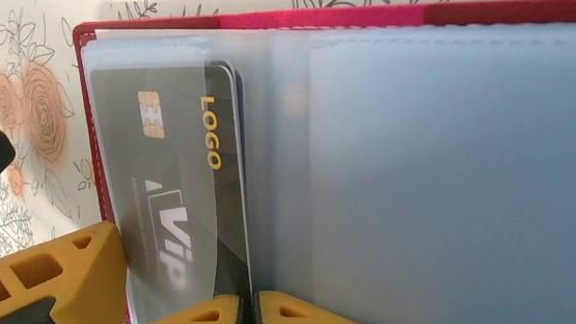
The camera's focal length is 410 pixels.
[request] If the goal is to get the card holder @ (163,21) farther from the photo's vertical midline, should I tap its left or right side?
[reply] right
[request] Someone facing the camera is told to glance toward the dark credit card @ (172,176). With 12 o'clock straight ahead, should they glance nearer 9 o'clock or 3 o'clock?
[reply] 3 o'clock
